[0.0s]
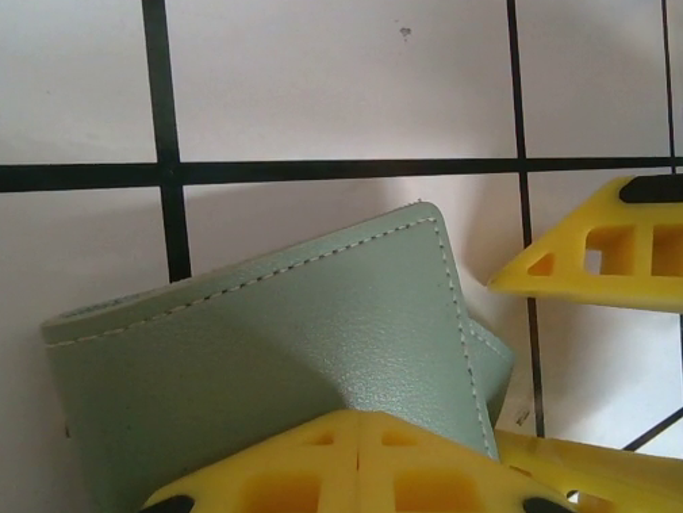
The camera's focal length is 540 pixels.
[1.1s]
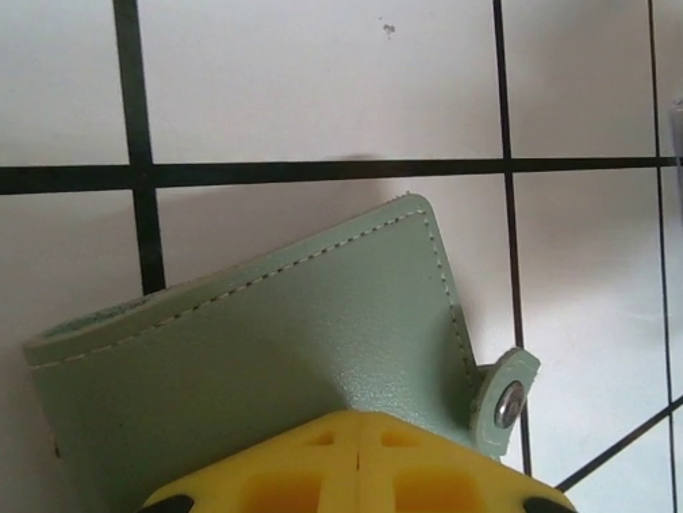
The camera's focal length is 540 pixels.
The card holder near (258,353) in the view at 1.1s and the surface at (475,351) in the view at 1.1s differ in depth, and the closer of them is the card holder near (258,353) in the view at 1.1s.
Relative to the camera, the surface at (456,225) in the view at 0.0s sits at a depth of 13.2 centimeters.
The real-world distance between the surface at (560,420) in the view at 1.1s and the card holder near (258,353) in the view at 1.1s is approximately 12.0 centimeters.
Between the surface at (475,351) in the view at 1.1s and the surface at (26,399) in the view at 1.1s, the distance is 10.1 centimeters.
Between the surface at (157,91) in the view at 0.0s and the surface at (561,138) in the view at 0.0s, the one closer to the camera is the surface at (157,91) in the view at 0.0s.
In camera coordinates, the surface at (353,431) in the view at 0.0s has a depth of 8.3 centimeters.
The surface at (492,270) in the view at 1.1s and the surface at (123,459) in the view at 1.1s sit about 10.2 centimeters from each other.
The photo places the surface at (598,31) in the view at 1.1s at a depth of 17.7 centimeters.
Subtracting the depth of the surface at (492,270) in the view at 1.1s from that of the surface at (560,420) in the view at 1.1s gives 2.2 centimeters.
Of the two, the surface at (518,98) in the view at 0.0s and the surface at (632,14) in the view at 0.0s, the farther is the surface at (632,14) in the view at 0.0s.
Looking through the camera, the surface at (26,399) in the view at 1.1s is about 7.8 centimeters away.
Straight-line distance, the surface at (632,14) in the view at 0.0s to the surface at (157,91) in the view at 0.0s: 17.7 centimeters.
